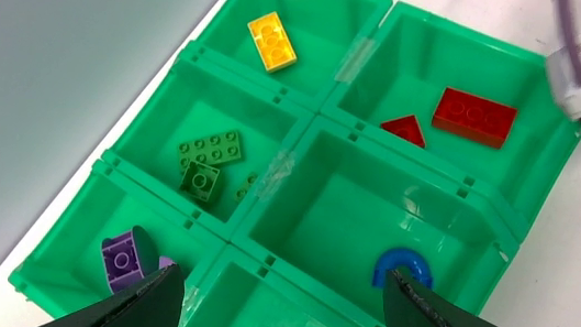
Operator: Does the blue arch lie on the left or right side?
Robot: Right.
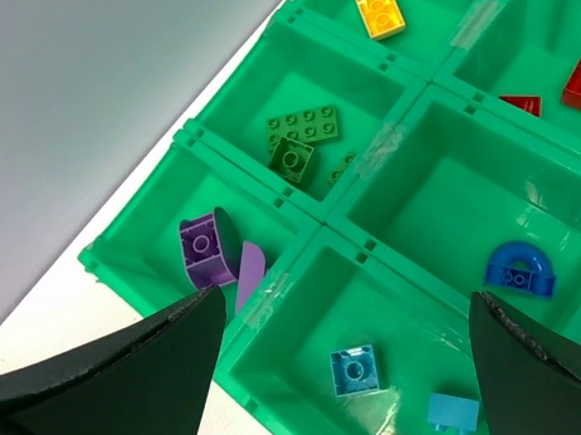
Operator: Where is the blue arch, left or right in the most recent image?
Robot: Right.
